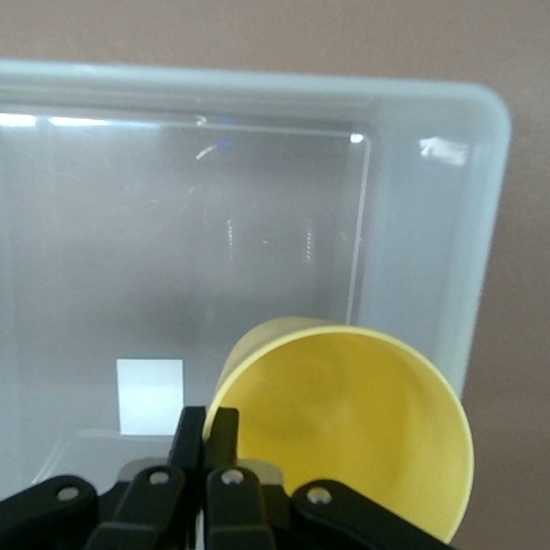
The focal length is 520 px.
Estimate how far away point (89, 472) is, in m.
0.30
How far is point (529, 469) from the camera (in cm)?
30.2
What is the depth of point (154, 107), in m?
0.25
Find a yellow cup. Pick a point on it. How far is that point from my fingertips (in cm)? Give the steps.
Where the fingertips would meet: at (208, 456), depth ≈ 16.4 cm
Yellow cup: at (340, 402), depth ≈ 21.8 cm
Forward = object depth - fingertip depth = 21.8 - 16.4 = 5.4 cm
Right of the fingertips ≈ 5.2 cm
Down from the fingertips ≈ -0.2 cm
Distance = √(forward² + right² + down²) = √(5.4² + 5.2² + (-0.2)²) = 7.5 cm
